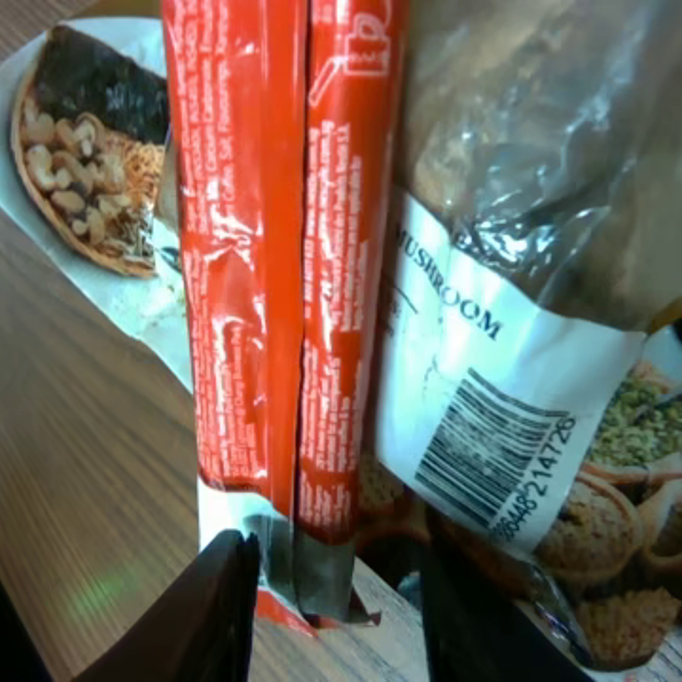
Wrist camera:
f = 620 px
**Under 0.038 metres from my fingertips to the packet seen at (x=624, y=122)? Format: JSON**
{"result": false}

